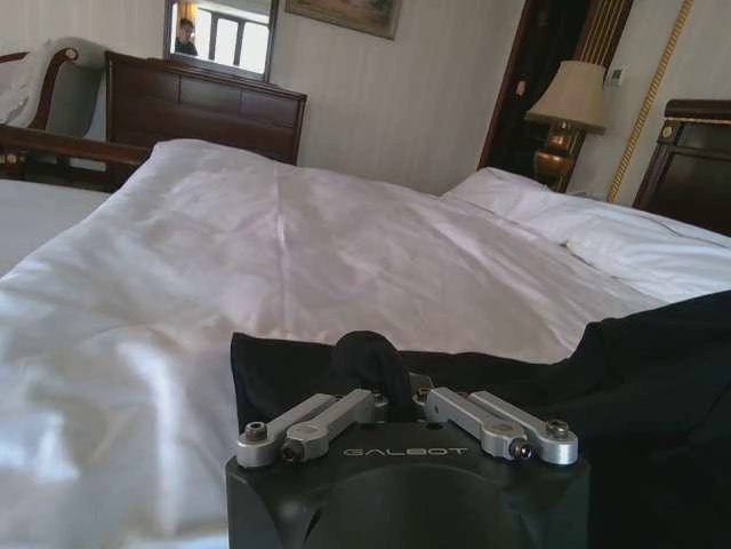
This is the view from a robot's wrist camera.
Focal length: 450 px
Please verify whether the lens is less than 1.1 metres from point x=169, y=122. no
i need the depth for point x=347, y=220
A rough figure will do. about 0.9 metres
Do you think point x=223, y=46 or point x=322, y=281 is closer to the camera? point x=322, y=281
